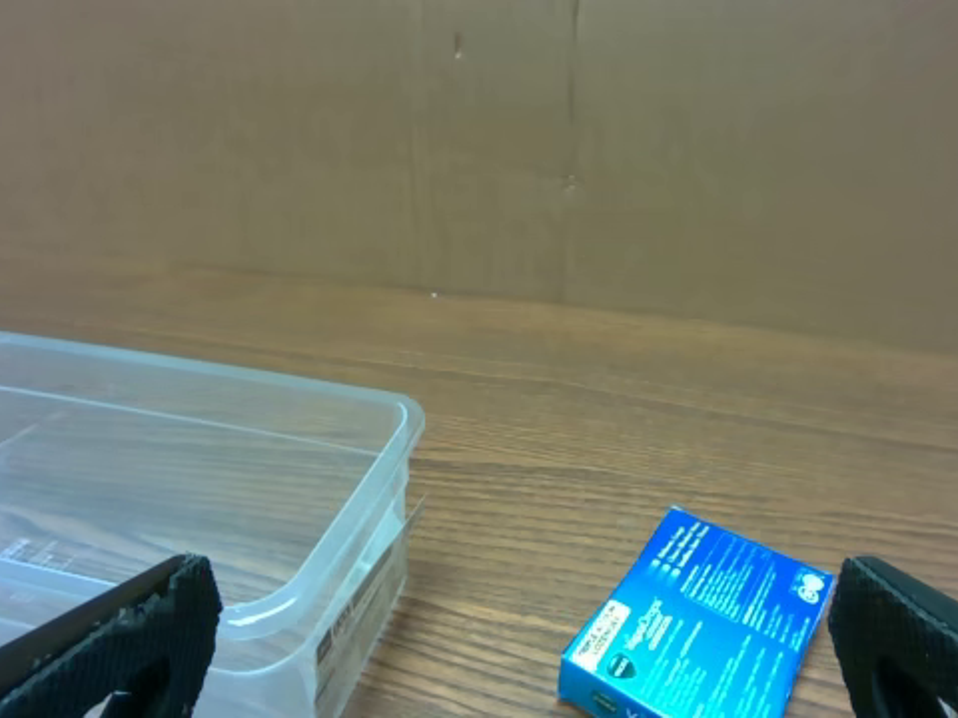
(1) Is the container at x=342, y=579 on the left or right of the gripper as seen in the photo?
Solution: Left
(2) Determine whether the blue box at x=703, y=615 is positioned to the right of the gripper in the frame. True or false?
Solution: True
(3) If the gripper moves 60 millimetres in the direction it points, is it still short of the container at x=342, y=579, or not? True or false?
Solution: True
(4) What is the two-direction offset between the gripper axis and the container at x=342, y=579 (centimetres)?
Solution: Left by 6.2 centimetres, down by 9.7 centimetres
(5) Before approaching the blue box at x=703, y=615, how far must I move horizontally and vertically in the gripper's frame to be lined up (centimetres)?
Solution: Right by 8.0 centimetres, down by 14.5 centimetres
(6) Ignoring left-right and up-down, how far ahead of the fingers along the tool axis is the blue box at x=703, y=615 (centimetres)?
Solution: Approximately 13.4 centimetres
